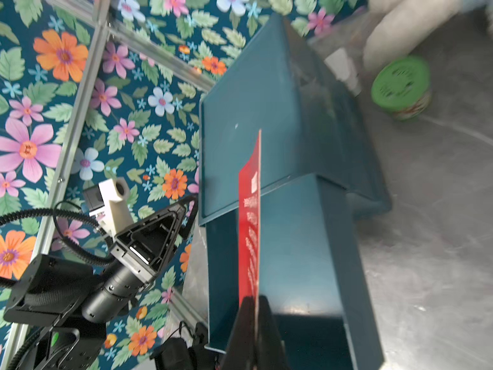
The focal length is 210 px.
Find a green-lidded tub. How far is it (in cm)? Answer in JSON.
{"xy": [401, 93], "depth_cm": 29.4}
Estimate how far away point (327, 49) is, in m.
0.471
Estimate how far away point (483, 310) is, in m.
0.236
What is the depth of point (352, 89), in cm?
38.0
